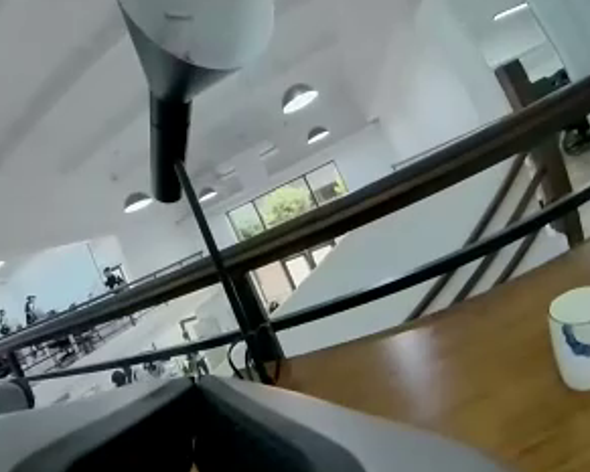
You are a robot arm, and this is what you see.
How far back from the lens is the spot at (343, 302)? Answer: 93.2 centimetres
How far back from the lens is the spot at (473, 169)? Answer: 69.9 centimetres
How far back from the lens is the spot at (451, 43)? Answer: 323.7 centimetres
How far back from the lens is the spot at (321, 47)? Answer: 555.9 centimetres
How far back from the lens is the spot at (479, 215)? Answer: 224.1 centimetres
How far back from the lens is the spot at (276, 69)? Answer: 553.3 centimetres
